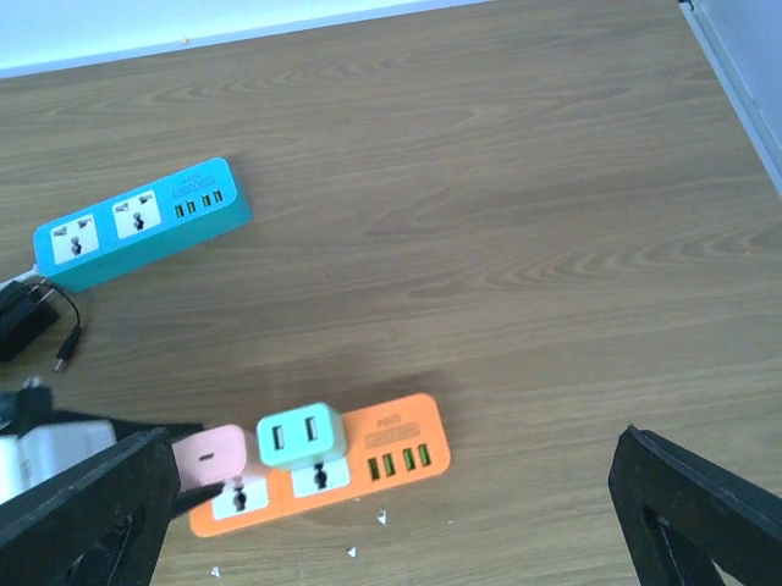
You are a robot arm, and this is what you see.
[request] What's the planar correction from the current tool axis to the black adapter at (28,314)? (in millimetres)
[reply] 269 millimetres left, 95 millimetres down
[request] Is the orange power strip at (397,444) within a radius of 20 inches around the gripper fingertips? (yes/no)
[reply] yes
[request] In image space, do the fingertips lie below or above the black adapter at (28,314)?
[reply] below
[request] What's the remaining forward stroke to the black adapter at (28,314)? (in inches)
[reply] approx. 9.2 inches
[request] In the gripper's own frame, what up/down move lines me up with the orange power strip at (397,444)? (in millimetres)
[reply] 135 millimetres down
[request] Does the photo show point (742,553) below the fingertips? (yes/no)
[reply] yes
